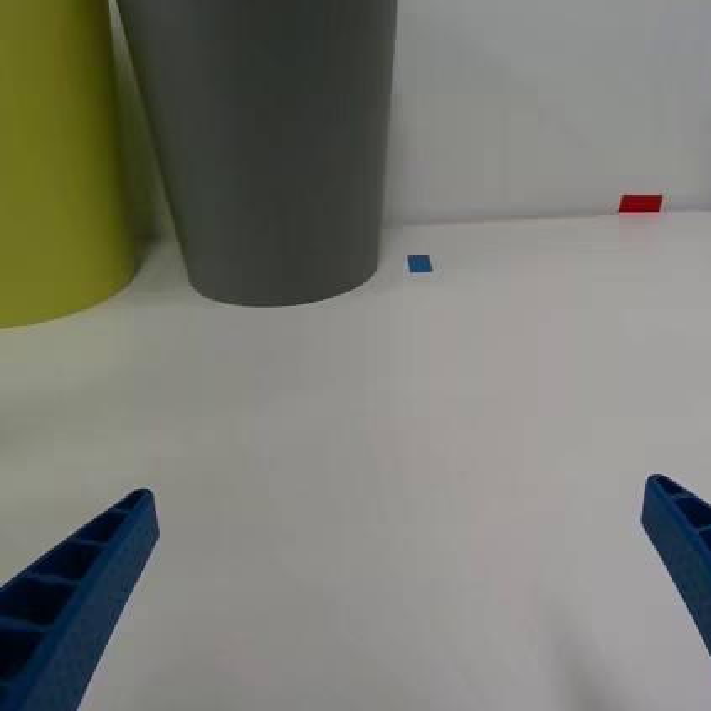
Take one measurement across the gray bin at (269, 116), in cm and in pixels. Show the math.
True span ≈ 16.4 cm
Opposite edges: (152, 131), (387, 131)
Apparent span = 387 − 152 = 235 px
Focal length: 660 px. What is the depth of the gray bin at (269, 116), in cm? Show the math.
Depth = focal length × true span / apparent span = 660 × 16.4 / 235 = 46.1 cm
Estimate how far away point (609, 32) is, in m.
0.60
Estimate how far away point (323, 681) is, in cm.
22.1
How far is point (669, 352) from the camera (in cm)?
42.0
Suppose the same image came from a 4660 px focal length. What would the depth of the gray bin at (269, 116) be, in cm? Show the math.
Depth = focal length × true span / apparent span = 4660 × 16.4 / 235 = 325.2 cm
